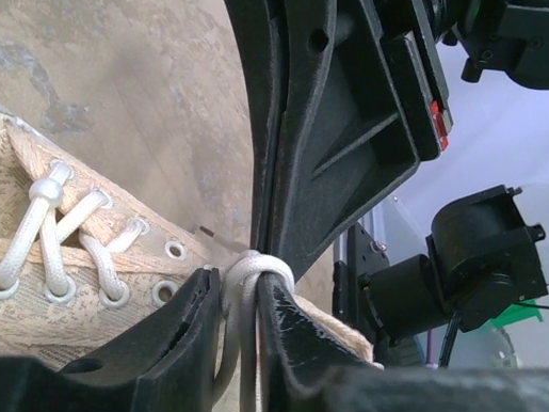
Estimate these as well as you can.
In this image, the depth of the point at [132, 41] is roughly 319 mm.
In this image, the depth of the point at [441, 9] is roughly 219 mm.
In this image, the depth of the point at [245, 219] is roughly 335 mm.
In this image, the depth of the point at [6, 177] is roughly 143 mm.
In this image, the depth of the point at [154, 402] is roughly 63 mm.
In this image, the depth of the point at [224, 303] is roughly 132 mm.
